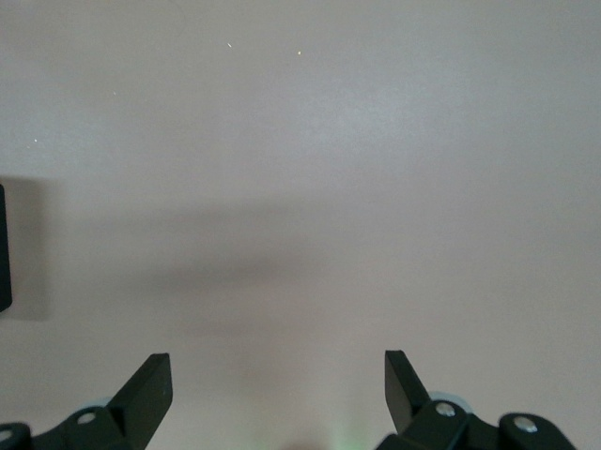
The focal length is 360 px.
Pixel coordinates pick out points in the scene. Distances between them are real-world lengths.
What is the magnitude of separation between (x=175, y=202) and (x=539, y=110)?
23.90 inches

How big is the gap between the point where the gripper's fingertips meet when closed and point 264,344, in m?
0.52

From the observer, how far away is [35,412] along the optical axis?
2.265 ft

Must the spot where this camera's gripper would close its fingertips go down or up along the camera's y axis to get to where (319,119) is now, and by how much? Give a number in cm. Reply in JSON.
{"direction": "up", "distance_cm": 23.0}

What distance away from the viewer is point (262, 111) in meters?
0.58

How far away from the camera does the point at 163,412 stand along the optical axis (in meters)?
0.14

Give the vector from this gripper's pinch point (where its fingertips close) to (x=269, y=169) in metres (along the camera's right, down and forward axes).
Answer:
(-0.043, -0.154, 0.432)

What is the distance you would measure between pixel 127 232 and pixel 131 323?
0.17m

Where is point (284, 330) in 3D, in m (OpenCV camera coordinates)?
(-0.034, 0.186, 0.649)

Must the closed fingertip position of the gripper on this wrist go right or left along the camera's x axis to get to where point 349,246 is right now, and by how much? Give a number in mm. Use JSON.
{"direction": "right", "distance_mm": 90}

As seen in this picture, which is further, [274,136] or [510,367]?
[510,367]

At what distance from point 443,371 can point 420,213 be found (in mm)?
298

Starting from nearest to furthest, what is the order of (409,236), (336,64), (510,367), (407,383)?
1. (407,383)
2. (336,64)
3. (409,236)
4. (510,367)

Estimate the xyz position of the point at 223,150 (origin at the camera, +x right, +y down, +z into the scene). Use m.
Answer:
(-0.128, -0.124, 0.591)

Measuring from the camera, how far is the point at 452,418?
100mm

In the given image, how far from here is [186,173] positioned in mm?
599

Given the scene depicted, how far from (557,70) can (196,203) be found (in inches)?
24.00

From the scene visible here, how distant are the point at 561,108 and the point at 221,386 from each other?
29.45 inches

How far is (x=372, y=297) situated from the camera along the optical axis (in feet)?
2.08

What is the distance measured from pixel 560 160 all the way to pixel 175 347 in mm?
731

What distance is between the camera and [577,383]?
2.153ft

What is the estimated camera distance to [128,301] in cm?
64.5

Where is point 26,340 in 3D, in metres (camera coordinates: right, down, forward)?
(-0.508, 0.211, 0.662)

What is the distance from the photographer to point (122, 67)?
570 mm

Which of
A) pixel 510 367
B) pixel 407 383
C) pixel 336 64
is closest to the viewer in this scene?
pixel 407 383

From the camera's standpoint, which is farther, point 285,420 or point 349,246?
point 285,420
